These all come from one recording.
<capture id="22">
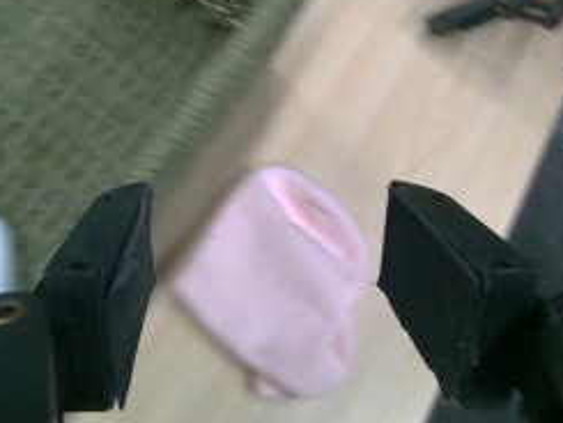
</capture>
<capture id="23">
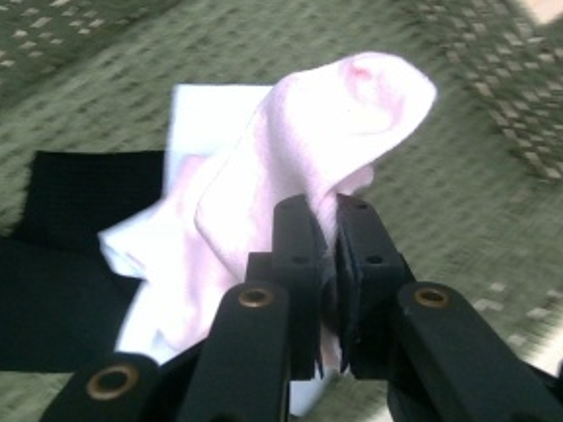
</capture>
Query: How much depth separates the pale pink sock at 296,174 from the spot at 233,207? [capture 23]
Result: 1.1 inches
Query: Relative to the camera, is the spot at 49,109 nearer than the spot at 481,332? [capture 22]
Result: no
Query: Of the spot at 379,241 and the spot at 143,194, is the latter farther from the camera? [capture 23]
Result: yes
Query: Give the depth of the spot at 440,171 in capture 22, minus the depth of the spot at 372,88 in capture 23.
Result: 7.1 inches
